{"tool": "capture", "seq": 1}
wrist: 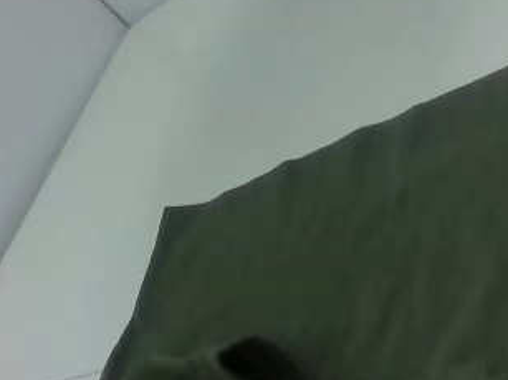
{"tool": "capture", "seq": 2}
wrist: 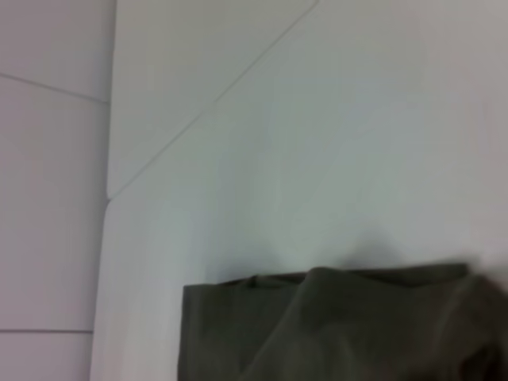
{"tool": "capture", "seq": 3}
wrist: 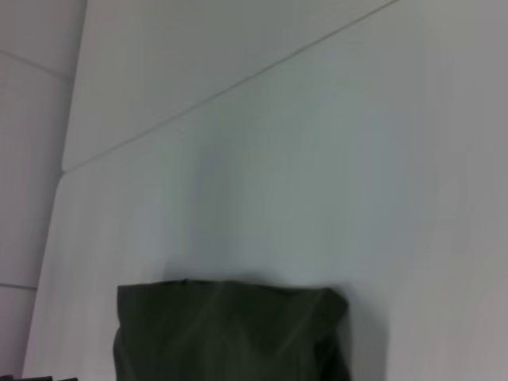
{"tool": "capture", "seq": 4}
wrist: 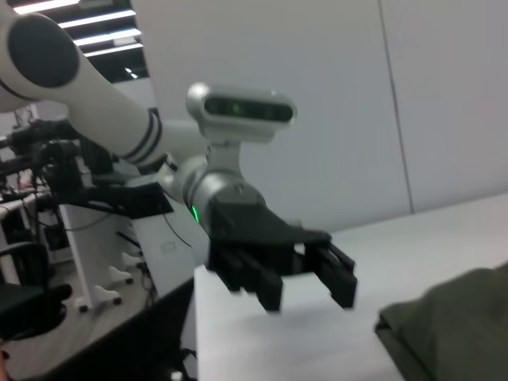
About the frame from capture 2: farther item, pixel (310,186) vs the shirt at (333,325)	Pixel (310,186)
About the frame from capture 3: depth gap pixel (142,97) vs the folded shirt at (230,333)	0.280 metres
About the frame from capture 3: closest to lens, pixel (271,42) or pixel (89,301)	Pixel (271,42)
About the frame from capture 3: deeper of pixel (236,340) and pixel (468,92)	Pixel (236,340)
